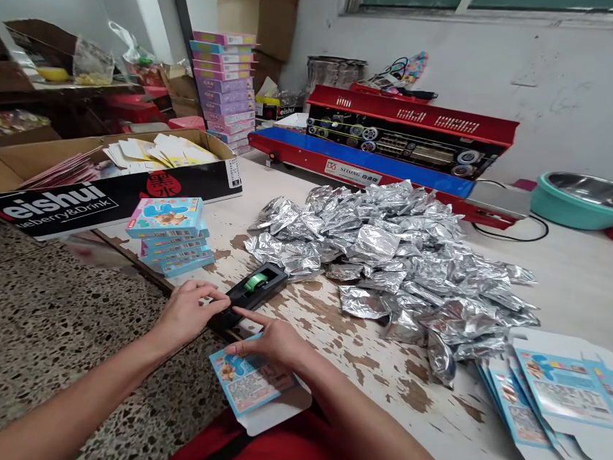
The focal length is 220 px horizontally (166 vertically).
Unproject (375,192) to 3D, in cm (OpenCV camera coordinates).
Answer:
(17.8, -13.1, 61.0)

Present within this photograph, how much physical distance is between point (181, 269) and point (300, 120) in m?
1.148

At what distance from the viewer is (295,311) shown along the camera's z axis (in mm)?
433

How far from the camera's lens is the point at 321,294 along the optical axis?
1.540ft

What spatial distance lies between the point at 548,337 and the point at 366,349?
1.009 ft

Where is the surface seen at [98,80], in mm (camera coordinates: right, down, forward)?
(-1430, -1355, 1481)

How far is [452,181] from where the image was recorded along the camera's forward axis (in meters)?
0.763

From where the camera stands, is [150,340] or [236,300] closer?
[150,340]

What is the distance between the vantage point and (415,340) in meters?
0.413

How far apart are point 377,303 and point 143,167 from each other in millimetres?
713

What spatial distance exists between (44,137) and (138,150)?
1303 mm

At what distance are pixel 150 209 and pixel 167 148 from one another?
0.394m

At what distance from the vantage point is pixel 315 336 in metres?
0.398

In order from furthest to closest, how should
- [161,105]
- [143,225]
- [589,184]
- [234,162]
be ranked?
1. [161,105]
2. [589,184]
3. [234,162]
4. [143,225]

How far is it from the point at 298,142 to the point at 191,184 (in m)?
0.499

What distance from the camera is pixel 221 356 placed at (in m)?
0.321

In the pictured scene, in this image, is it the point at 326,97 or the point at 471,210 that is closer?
the point at 471,210

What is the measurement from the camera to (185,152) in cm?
64.3

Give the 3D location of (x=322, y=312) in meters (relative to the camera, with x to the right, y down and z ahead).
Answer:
(0.029, 0.217, 0.440)

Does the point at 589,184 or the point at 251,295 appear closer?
the point at 251,295

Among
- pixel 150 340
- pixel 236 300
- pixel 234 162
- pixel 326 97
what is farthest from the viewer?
pixel 326 97

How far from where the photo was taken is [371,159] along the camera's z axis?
852 mm

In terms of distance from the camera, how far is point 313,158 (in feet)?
2.567
